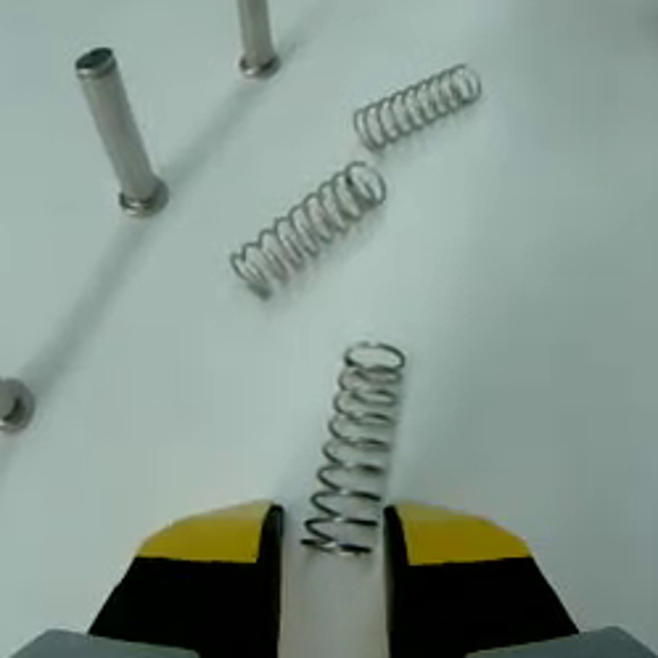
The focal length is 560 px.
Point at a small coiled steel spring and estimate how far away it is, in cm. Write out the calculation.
Position in the image: (352, 479)
Opposite edges: (325, 440), (390, 455)
Apparent size = sqrt((390 - 325)^2 + (455 - 440)^2) = 67 px
Physical size ≈ 1.7 cm
Depth = focal length * physical size / apparent size = 560 * 1.7 / 67 = 14.2 cm
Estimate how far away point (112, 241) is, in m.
0.177
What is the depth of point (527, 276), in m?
0.164
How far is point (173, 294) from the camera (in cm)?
16.5
